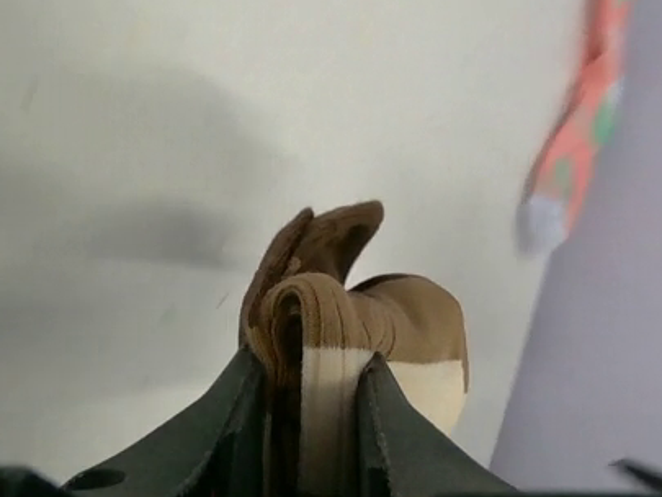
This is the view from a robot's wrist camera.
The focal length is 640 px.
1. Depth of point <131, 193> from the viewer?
about 238 millimeters
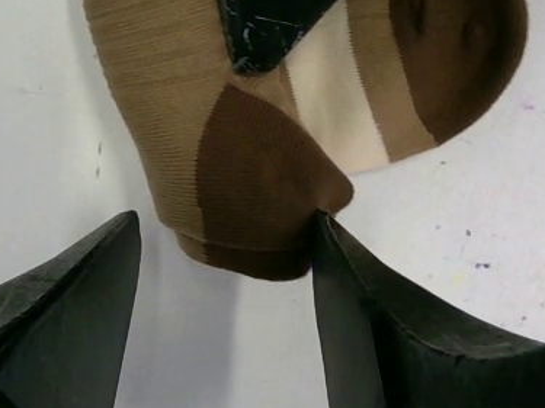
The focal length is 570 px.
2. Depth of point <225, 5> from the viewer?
about 141 millimeters
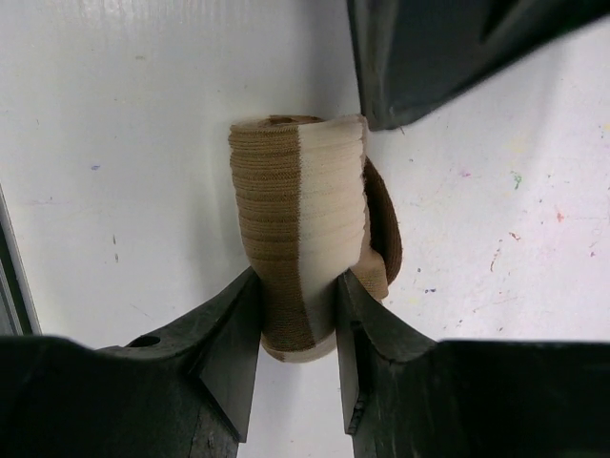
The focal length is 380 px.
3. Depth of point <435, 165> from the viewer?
about 166 millimeters
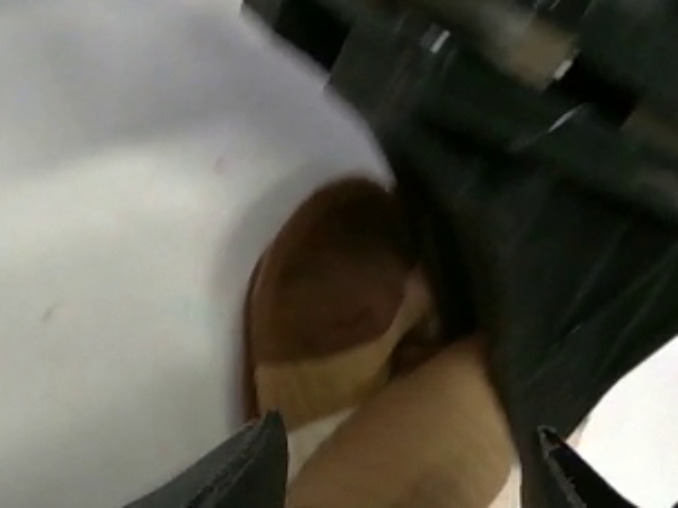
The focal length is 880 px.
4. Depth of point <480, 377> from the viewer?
about 197 millimeters
